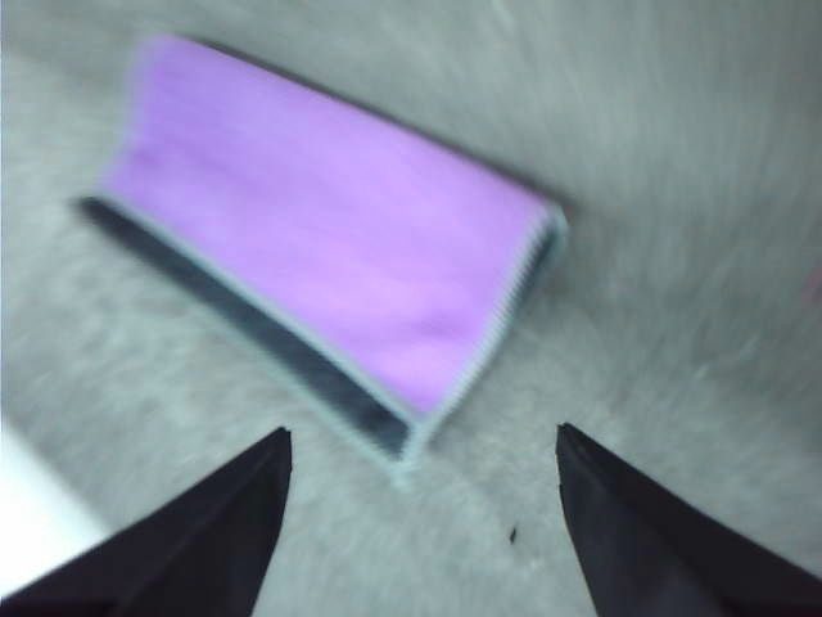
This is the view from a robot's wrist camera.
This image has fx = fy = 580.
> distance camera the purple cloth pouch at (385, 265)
Around 24.6cm.
